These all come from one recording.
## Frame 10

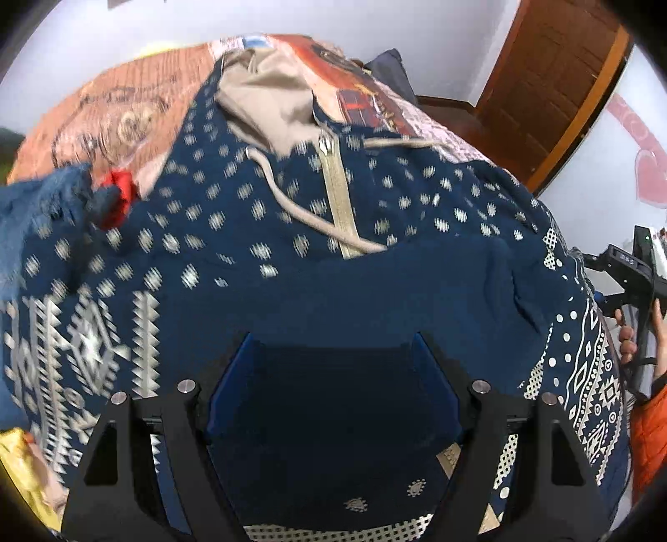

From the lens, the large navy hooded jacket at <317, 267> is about 0.151 meters away.
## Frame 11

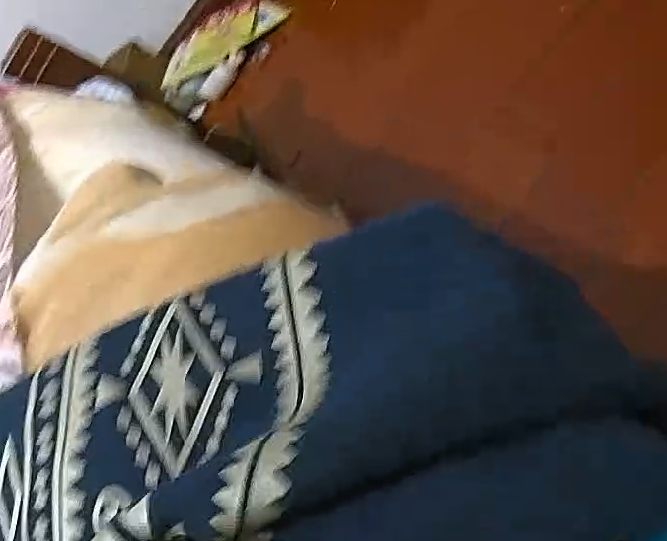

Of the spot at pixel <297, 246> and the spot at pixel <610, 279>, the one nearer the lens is the spot at pixel <297, 246>.
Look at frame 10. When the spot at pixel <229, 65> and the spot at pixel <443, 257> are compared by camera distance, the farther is the spot at pixel <229, 65>.
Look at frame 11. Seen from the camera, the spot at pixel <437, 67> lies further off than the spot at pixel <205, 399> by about 0.730 meters.
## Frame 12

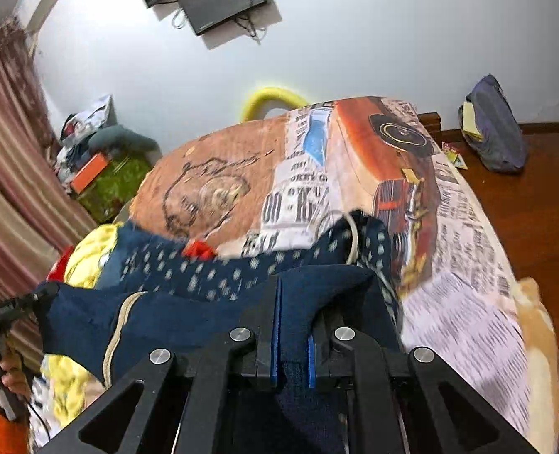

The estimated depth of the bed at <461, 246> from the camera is 0.292 meters.
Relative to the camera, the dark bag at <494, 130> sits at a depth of 0.823 meters.
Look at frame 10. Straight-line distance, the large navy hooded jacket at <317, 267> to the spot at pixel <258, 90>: 0.182 meters.
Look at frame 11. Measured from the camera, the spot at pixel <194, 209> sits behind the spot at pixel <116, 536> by 0.102 meters.
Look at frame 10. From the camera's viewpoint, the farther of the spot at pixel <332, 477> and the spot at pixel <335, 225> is the spot at pixel <335, 225>.
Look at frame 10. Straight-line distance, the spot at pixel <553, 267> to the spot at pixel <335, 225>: 0.207 meters.
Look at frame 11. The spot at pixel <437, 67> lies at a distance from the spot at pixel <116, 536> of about 0.866 meters.
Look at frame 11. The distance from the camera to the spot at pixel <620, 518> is 0.091 meters.
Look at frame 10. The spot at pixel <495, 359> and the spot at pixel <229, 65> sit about 0.412 meters from each other.
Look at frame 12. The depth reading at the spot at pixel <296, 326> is 0.091 meters.
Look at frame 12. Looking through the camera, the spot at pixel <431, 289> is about 0.264 meters away.
